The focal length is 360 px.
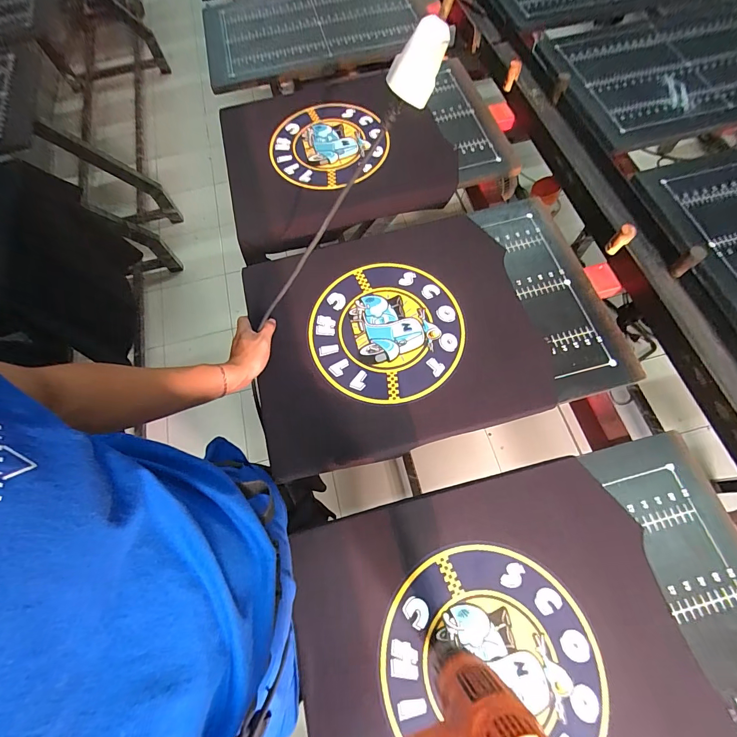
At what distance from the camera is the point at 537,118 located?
85.5cm

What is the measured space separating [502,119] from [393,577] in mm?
989

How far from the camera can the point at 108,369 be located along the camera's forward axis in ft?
1.44

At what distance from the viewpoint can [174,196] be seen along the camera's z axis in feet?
7.78

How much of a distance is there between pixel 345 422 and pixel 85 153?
2014 millimetres

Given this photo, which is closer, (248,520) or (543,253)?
(248,520)

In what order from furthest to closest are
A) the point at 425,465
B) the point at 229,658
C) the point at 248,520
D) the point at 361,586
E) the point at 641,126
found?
the point at 425,465, the point at 641,126, the point at 361,586, the point at 248,520, the point at 229,658

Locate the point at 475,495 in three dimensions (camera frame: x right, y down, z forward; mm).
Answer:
(152, 180, 507)

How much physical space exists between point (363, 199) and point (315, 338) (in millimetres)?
318

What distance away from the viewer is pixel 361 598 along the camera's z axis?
0.47 m

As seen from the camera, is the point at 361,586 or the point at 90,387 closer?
the point at 90,387

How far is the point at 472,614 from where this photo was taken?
1.506 feet

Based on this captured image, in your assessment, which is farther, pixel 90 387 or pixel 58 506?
pixel 90 387

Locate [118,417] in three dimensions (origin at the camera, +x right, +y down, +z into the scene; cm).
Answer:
(-32.1, 6.3, 46.2)

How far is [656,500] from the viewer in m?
0.50

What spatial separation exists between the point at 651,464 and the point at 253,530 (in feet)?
1.79

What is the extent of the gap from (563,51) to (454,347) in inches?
34.77

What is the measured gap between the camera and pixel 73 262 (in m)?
1.18

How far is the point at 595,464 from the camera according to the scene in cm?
51.3

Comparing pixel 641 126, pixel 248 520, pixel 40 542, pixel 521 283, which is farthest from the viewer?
pixel 641 126

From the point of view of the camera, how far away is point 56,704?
0.19m

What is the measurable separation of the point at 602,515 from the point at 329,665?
0.41 meters

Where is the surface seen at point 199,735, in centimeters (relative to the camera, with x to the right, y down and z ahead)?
(-12.4, 27.1, 26.5)
